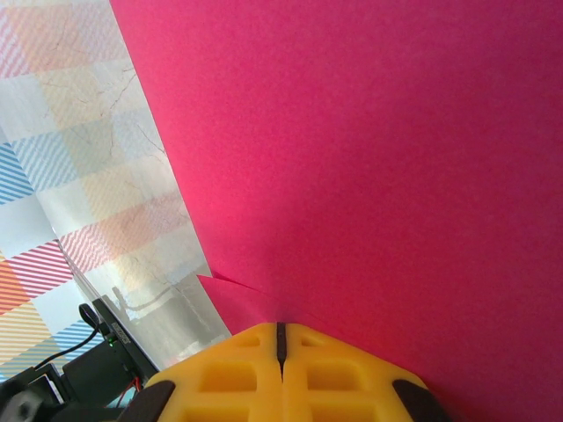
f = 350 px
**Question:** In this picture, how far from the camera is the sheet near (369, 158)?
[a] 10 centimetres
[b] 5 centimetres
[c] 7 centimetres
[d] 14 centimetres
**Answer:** [b] 5 centimetres

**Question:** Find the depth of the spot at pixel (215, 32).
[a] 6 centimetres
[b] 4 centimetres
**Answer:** [a] 6 centimetres

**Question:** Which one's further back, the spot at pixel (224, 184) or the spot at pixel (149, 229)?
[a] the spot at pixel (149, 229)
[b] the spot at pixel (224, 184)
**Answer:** [a] the spot at pixel (149, 229)

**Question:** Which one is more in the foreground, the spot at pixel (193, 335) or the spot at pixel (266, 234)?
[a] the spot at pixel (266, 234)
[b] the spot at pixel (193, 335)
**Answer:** [a] the spot at pixel (266, 234)

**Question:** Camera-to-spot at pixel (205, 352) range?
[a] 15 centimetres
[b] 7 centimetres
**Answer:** [b] 7 centimetres

